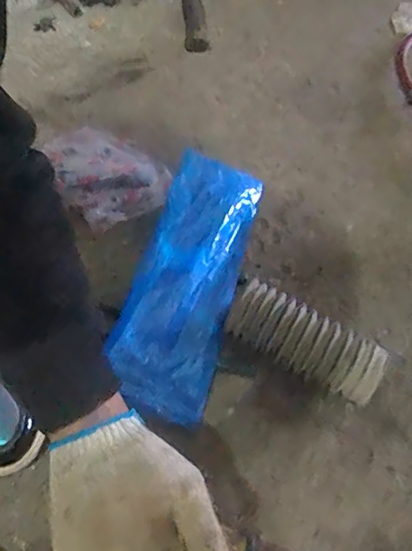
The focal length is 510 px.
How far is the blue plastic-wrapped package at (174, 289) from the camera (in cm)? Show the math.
Endpoints: (216, 159), (142, 414)
Physical size ~ 29.3 cm
Size in the image = sqrt((216 - 142)**2 + (414 - 159)**2) = 266 px
Distance from the camera = focal length * physical size / size in the image = 510 * 29.3 / 266 = 56.2 cm
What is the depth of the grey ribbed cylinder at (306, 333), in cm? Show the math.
Endpoints: (233, 297), (382, 381)
Physical size ~ 16.6 cm
Size in the image = sqrt((382 - 233)**2 + (381 - 297)**2) = 171 px
Distance from the camera = focal length * physical size / size in the image = 510 * 16.6 / 171 = 49.5 cm
